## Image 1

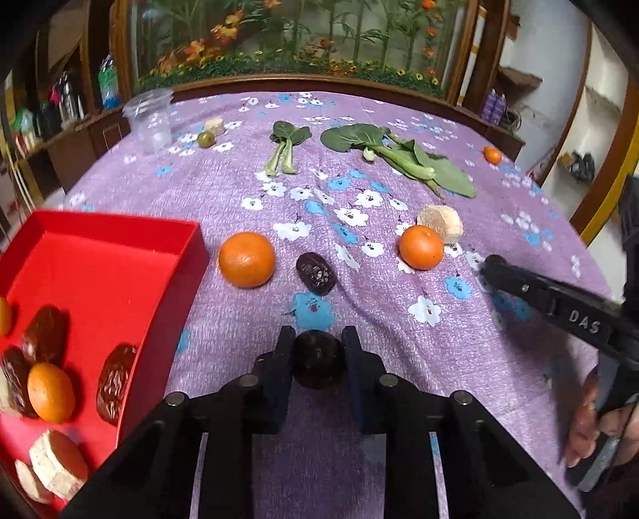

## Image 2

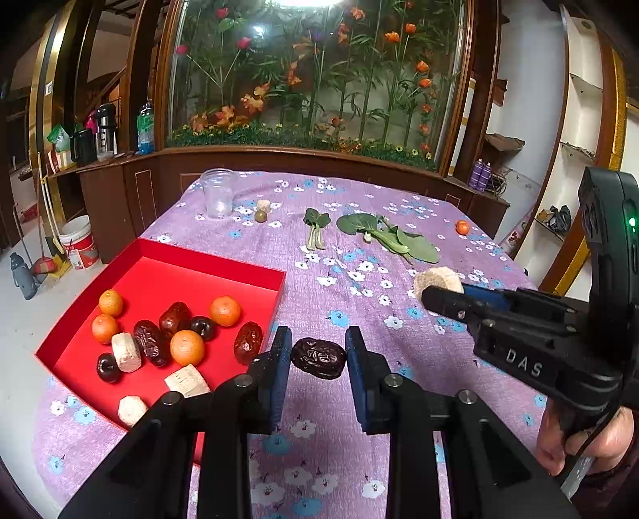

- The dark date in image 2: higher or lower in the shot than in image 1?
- lower
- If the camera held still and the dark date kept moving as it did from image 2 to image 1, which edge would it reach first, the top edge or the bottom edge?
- the top edge
